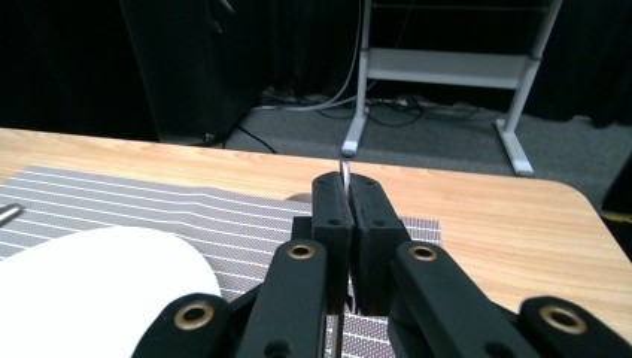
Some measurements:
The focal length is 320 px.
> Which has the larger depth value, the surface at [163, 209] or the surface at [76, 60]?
I think the surface at [76, 60].
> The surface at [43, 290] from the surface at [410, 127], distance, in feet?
approx 5.4 feet
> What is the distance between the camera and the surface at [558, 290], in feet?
The depth is 0.7 feet.
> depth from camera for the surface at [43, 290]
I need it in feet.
That's 0.8 feet.
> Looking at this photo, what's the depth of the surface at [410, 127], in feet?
The surface at [410, 127] sits about 5.5 feet away.
